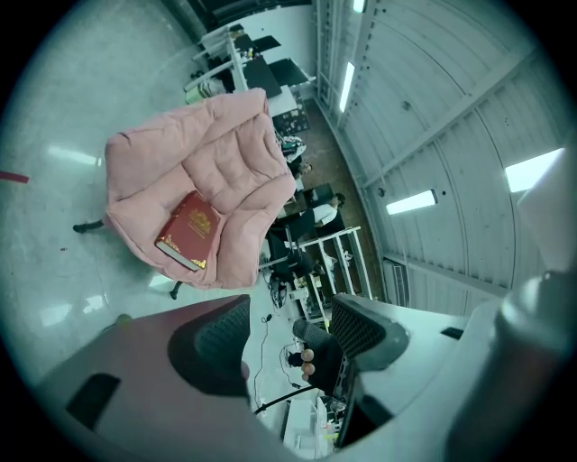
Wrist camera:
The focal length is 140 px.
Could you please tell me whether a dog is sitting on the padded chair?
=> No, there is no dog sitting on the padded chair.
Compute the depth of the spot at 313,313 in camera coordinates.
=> 3.02m.
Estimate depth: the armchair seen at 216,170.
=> Close to 0.57m.
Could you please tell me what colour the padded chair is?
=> The padded chair is pink.
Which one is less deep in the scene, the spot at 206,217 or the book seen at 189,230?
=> Pretty sure it's the book seen at 189,230.
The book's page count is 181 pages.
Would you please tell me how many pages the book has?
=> The book has 181 pages.
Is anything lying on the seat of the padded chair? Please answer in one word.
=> Yes
